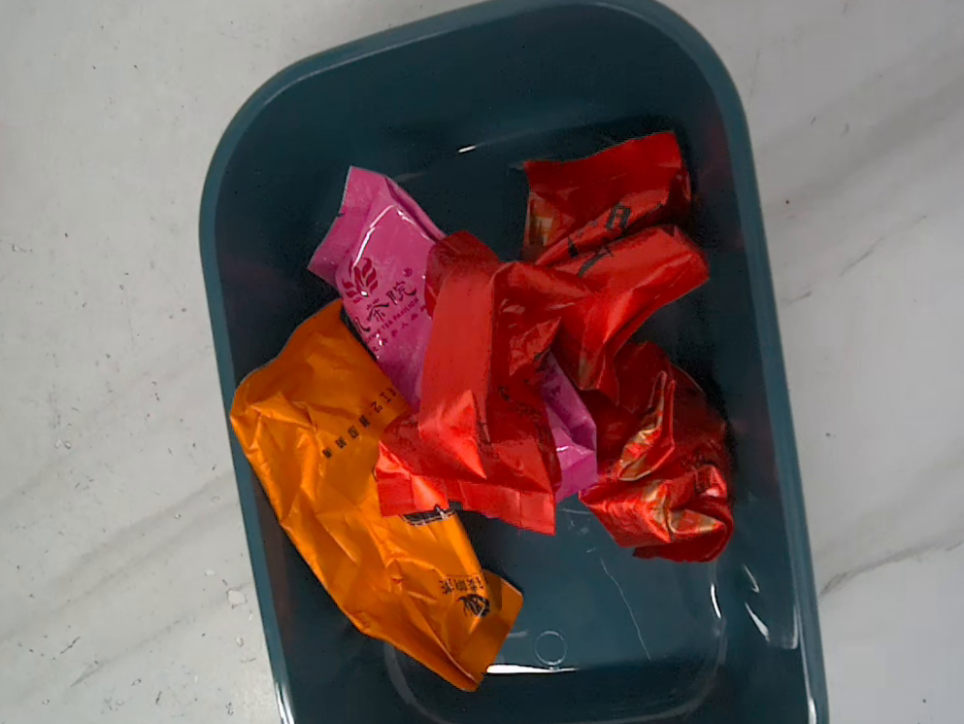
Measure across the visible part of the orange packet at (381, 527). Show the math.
Physical span ≈ 12.2 cm
Edges: (278, 354), (476, 685)
Apparent span = sqrt((476 - 278)^2 + (685 - 354)^2) = 386 px
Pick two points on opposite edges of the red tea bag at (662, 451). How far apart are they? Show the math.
Physical span ≈ 4.0 cm
Edges: (598, 451), (728, 451)
Apparent span = 728 - 598 = 130 px
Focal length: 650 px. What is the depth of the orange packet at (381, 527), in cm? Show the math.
Depth = focal length * physical span / apparent span = 650 * 12.2 / 386 = 20.5 cm
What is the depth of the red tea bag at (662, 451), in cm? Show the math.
Depth = focal length * physical span / apparent span = 650 * 4.0 / 130 = 20.0 cm
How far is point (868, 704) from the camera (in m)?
0.236
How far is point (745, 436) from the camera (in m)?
0.196
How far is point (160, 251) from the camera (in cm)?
27.5
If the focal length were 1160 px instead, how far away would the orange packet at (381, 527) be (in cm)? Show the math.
Depth = focal length * physical span / apparent span = 1160 * 12.2 / 386 = 36.7 cm
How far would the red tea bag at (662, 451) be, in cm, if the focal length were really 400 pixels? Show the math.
Depth = focal length * physical span / apparent span = 400 * 4.0 / 130 = 12.3 cm
